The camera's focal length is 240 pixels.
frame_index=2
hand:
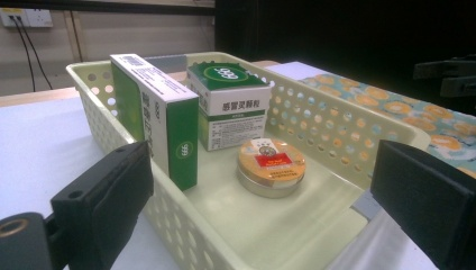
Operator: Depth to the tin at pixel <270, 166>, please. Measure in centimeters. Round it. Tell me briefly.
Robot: It's 24 cm away.
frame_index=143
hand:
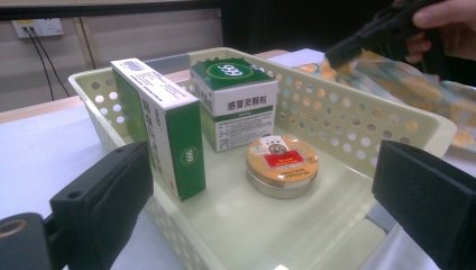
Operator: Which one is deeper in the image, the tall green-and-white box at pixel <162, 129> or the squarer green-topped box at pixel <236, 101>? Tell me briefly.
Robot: The squarer green-topped box, by depth.
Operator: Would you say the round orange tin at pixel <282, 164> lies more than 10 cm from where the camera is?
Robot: yes
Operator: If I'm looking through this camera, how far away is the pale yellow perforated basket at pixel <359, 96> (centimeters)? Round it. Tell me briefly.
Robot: The depth is 23 cm.
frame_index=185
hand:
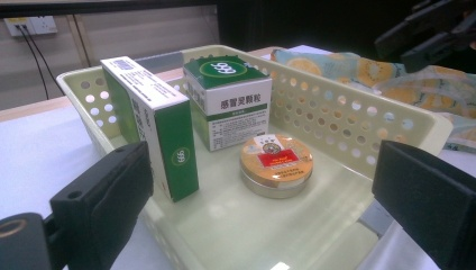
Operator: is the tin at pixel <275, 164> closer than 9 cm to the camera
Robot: no
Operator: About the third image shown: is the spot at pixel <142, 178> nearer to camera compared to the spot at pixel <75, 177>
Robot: yes
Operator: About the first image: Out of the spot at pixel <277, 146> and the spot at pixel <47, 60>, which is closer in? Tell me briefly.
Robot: The closer one is the spot at pixel <277, 146>.
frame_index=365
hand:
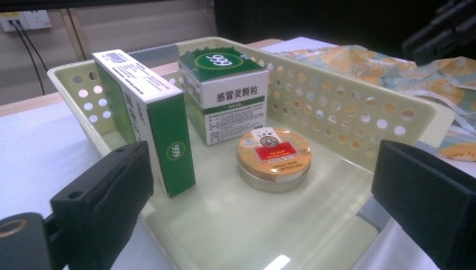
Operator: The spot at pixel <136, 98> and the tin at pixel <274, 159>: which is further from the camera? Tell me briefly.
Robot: Farther: the tin at pixel <274, 159>
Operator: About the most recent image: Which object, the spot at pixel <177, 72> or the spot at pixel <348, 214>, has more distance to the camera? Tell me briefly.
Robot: the spot at pixel <177, 72>
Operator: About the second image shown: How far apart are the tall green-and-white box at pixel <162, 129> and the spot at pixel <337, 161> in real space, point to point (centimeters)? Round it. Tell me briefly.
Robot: Approximately 19 cm.
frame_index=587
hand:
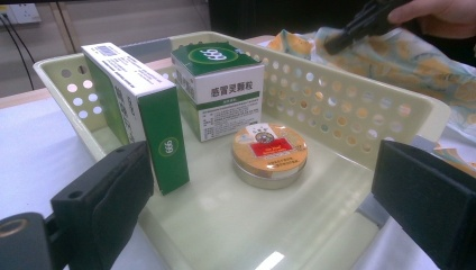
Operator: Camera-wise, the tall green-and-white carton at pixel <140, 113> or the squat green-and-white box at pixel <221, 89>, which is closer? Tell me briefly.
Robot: Looks like the tall green-and-white carton.
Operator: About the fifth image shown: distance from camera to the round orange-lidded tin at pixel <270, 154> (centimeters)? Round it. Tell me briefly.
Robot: The depth is 22 cm.
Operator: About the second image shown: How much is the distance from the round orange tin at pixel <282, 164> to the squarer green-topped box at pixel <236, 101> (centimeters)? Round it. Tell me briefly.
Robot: About 8 cm apart.
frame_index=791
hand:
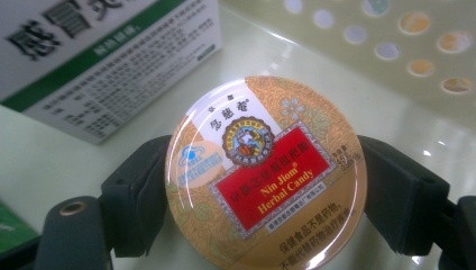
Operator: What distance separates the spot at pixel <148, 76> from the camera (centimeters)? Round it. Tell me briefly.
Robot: That's 10 cm.
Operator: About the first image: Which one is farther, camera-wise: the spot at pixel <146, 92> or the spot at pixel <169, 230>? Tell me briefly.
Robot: Looks like the spot at pixel <146, 92>.
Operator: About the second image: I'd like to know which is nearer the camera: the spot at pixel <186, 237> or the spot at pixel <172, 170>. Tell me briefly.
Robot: The spot at pixel <186, 237>, by the look of it.
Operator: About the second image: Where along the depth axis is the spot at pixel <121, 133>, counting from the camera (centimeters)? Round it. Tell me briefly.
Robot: The spot at pixel <121, 133> sits about 30 cm away.
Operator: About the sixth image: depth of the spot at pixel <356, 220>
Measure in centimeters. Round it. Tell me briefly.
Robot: I'd estimate 7 cm.
